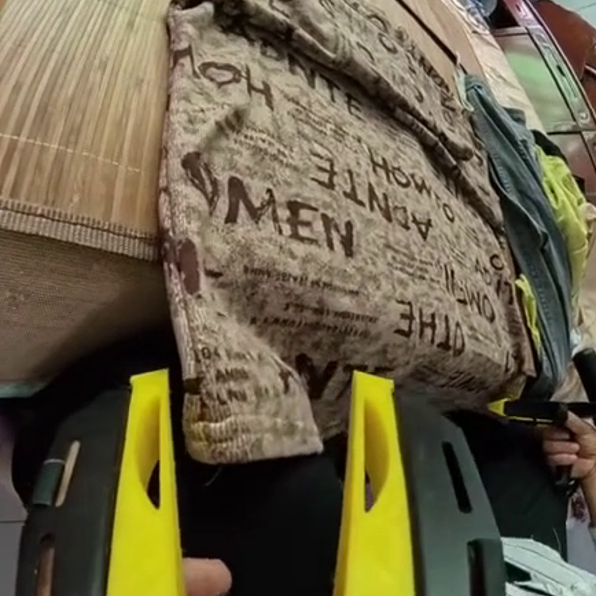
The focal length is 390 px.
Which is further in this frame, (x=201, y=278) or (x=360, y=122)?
(x=360, y=122)

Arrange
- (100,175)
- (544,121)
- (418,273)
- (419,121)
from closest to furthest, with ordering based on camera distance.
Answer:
(100,175) → (418,273) → (419,121) → (544,121)

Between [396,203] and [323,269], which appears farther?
[396,203]

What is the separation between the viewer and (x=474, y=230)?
0.654 m

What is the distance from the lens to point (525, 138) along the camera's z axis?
0.980 meters

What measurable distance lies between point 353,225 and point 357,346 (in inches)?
4.45

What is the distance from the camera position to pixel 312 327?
310 mm

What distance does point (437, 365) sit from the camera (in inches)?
18.53

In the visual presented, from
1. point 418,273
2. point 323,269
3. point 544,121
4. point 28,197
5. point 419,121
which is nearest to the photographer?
point 28,197

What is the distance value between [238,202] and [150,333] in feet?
0.372

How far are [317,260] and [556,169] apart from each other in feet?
3.399

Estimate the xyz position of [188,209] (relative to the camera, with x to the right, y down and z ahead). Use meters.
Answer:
(-0.066, -0.056, 0.234)

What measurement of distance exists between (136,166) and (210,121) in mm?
75

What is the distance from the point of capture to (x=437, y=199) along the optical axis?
1.837ft

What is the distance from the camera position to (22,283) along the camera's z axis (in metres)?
0.194

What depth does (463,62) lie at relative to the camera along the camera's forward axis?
1.184m

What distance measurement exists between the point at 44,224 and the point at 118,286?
0.062 metres

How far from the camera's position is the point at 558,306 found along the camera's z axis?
824mm

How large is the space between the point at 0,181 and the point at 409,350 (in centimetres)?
39.0

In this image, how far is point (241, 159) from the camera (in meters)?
0.290

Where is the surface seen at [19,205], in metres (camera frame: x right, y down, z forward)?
(-0.145, -0.057, 0.174)

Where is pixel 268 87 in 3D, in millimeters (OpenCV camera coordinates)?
(-23, -202, 348)
